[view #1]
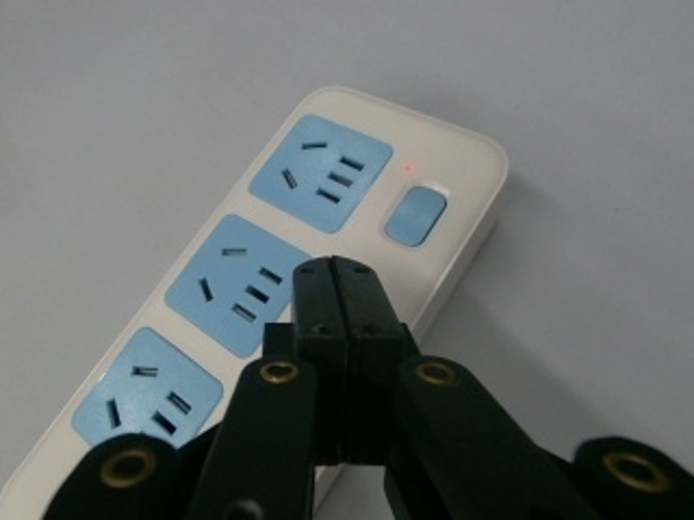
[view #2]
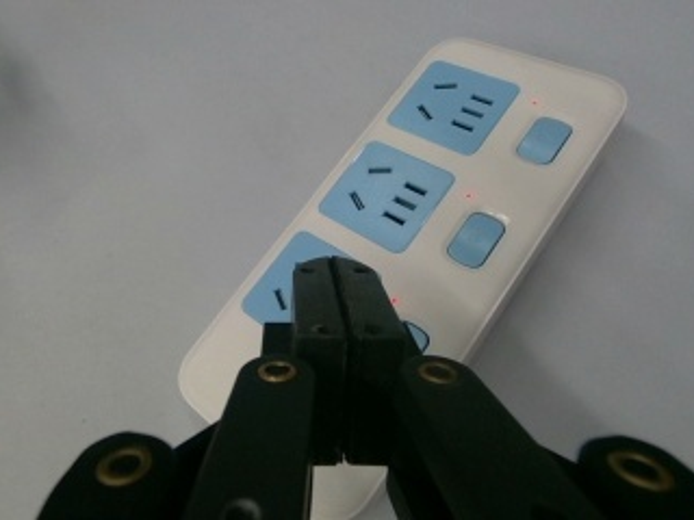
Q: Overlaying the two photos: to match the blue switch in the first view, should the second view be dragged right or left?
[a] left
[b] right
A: [a]
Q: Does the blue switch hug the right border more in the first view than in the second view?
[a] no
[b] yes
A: [a]
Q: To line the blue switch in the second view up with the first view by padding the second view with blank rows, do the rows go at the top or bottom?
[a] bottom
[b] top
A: [b]
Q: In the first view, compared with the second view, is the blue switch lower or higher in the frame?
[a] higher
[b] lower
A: [b]
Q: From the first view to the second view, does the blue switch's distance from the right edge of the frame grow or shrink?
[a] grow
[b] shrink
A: [b]
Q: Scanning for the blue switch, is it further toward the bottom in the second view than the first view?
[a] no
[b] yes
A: [a]
